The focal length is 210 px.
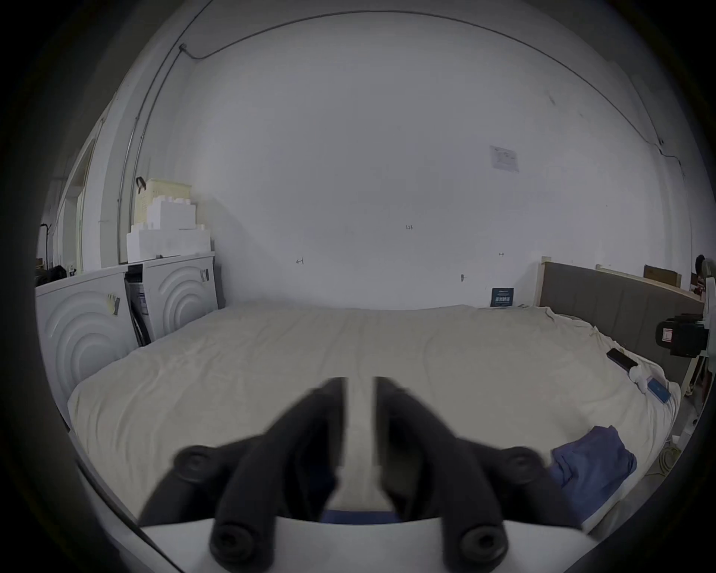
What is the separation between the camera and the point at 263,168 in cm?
115.4

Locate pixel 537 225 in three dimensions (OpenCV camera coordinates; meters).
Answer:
(1.194, -0.409, 1.038)

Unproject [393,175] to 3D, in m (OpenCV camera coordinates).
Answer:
(0.198, -0.645, 1.098)

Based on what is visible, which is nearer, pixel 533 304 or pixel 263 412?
pixel 263 412

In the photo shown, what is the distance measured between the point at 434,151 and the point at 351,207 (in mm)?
615

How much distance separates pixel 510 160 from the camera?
984 mm

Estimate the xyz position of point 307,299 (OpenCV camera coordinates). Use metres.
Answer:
(-0.316, 0.076, 1.283)

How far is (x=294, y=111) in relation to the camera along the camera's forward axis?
3.466 feet

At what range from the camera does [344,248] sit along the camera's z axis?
3.952 ft

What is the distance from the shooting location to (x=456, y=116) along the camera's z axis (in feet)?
3.169

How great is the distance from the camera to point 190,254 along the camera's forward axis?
3.272 feet

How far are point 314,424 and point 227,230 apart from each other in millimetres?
1555

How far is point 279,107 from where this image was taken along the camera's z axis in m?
1.055

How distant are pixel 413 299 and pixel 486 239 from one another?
58.5cm

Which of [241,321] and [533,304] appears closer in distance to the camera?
[241,321]

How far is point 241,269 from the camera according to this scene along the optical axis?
129.6 cm

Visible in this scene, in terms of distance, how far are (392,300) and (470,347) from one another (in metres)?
0.612

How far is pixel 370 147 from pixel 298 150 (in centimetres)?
45.2

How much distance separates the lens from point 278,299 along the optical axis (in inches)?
51.38

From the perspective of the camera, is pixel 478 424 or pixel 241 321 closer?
pixel 478 424

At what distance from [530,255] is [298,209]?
1.519m

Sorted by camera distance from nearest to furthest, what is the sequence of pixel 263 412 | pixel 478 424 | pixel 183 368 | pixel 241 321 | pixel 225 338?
pixel 478 424, pixel 263 412, pixel 183 368, pixel 225 338, pixel 241 321

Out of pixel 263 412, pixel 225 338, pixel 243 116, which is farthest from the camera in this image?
pixel 243 116
